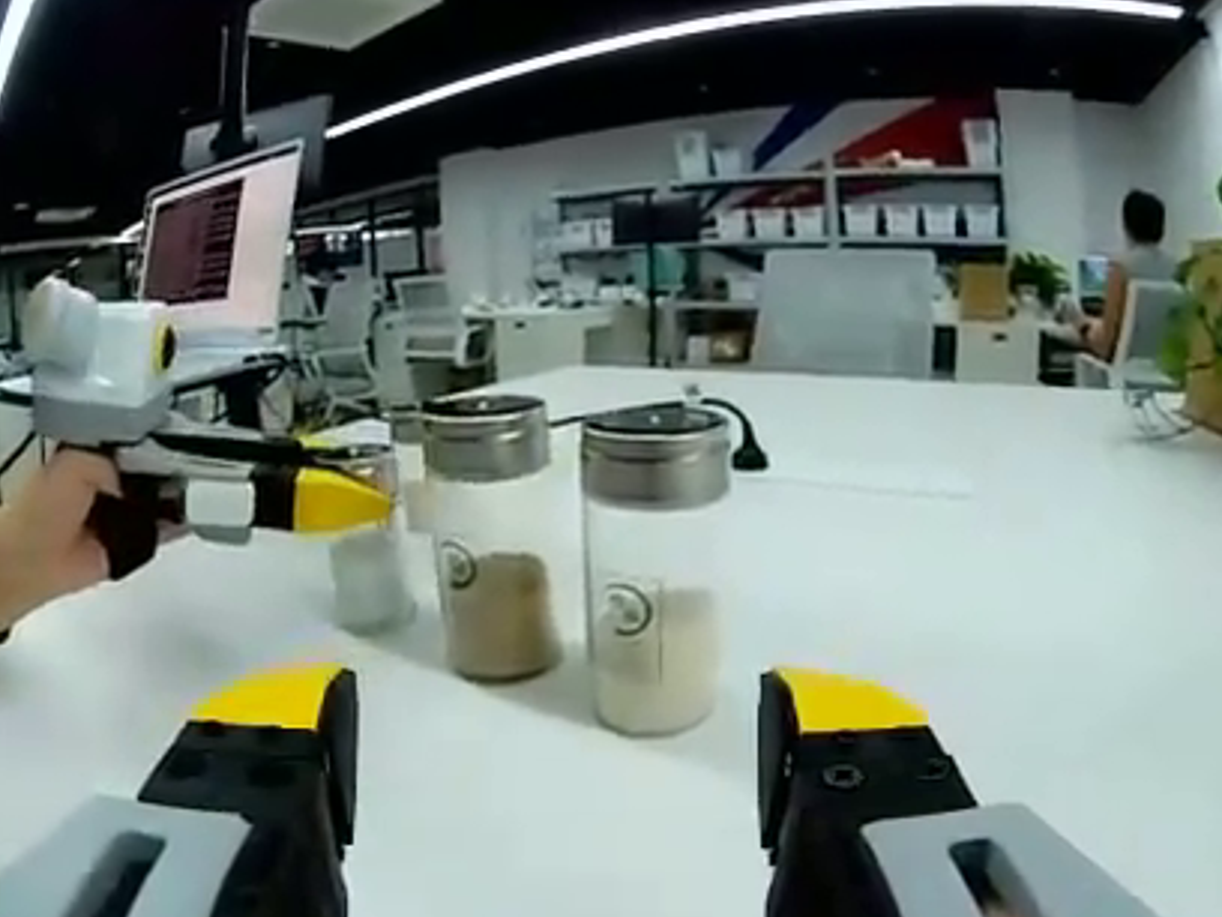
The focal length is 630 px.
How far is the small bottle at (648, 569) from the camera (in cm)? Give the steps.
Real span: about 4.4 cm
Edge pixels: (588, 569), (711, 569)
Apparent span = 711 - 588 = 123 px
Depth = focal length * real span / apparent span = 630 * 4.4 / 123 = 22.5 cm
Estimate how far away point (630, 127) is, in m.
5.389
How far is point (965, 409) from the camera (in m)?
0.737
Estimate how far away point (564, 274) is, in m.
5.570
